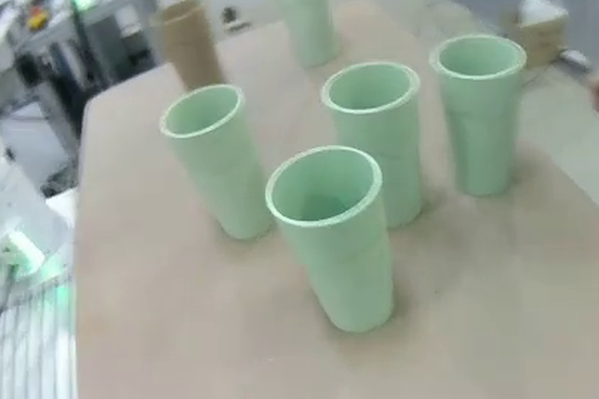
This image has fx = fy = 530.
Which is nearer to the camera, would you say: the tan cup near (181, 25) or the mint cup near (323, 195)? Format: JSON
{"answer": "mint cup"}
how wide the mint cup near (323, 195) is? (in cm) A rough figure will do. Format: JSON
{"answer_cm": 7}
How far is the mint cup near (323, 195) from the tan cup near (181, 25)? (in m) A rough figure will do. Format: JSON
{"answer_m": 0.45}
